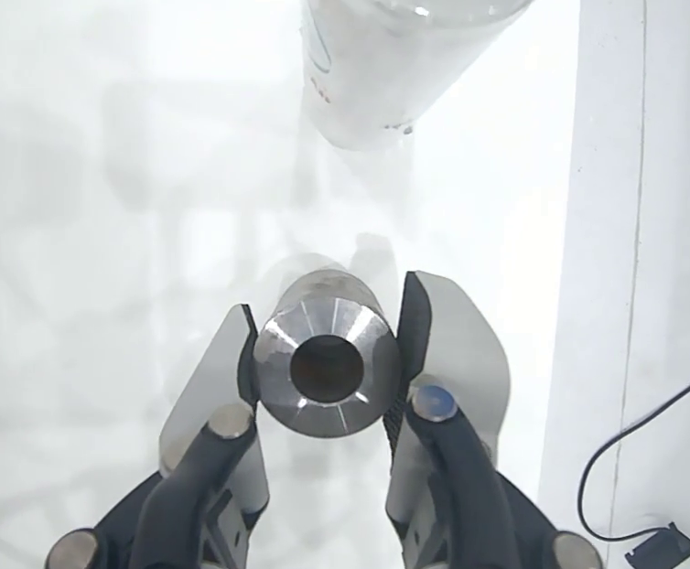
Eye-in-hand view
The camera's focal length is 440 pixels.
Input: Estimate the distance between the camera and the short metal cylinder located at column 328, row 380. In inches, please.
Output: Approx. 4.2 inches
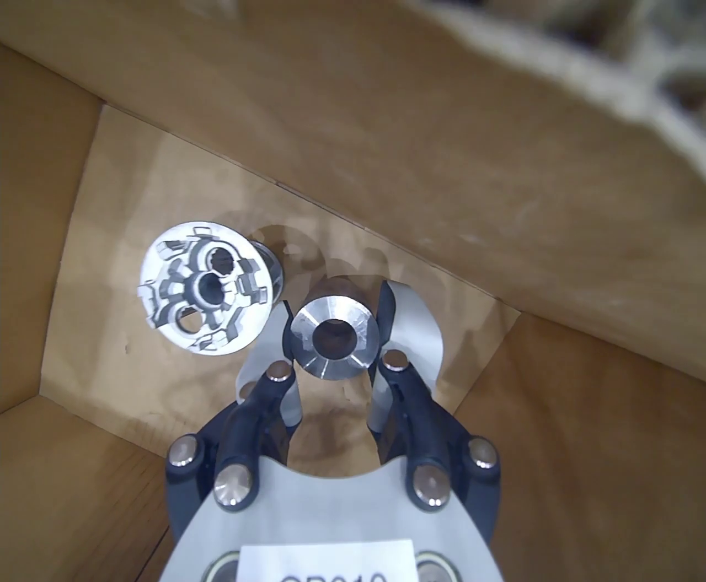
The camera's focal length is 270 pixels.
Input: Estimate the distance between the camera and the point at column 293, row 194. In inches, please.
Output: Approx. 6.2 inches
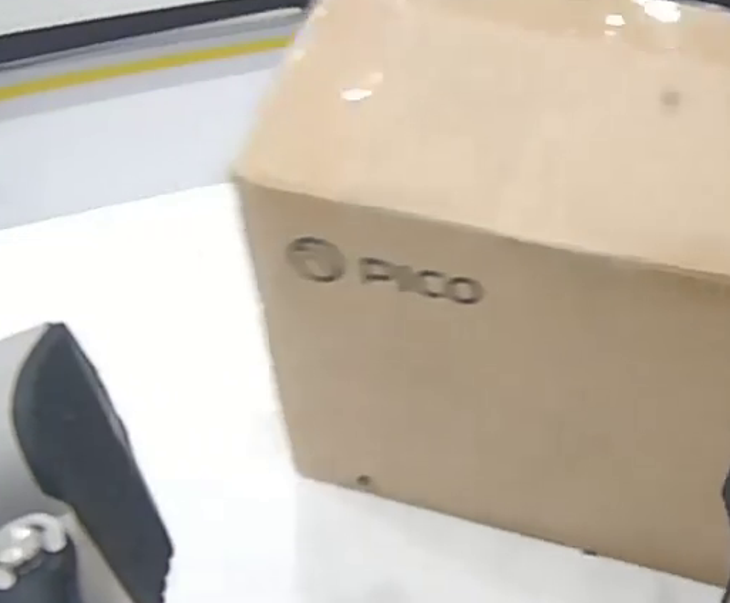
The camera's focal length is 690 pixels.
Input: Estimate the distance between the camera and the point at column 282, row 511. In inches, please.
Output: Approx. 12.3 inches
